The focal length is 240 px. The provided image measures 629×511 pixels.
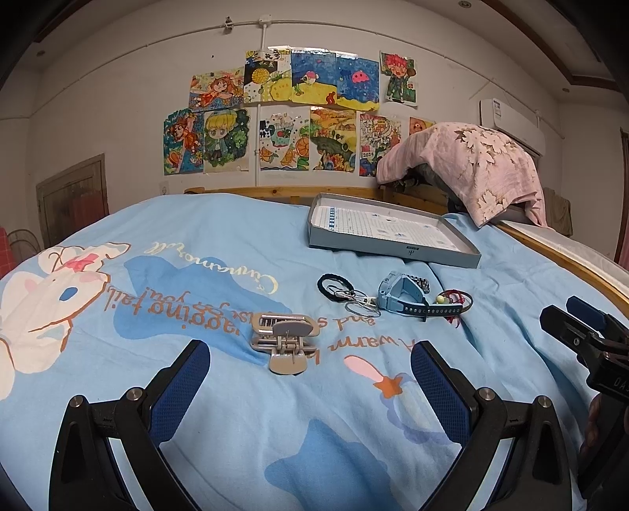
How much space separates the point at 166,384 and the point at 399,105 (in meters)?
1.561

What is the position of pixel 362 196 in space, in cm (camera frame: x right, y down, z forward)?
(28.6, -42.8, 127.6)

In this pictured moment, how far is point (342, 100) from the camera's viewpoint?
106.7 centimetres

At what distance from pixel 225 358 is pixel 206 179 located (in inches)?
48.94

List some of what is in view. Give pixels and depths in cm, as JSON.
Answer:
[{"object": "light-blue cartoon-print bedspread", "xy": [196, 251], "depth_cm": 31.5}, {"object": "pink floral cloth", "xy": [471, 164], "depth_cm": 56.4}]

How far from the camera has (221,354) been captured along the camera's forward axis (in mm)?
184

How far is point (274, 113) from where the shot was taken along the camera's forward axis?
1063 mm

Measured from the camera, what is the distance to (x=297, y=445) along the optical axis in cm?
13.1

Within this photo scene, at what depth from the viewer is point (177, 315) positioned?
0.199 m

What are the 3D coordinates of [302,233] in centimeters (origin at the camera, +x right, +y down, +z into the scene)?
(-1.6, -7.7, 45.6)

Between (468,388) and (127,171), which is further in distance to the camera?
(127,171)

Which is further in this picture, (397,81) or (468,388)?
(397,81)

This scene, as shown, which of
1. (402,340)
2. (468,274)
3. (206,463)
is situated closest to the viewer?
(206,463)

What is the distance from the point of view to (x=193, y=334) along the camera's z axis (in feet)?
0.625

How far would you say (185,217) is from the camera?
36.9 centimetres

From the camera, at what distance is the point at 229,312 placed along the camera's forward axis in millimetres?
239

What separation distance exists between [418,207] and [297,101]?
828 millimetres

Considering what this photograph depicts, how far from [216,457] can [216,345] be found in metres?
0.100
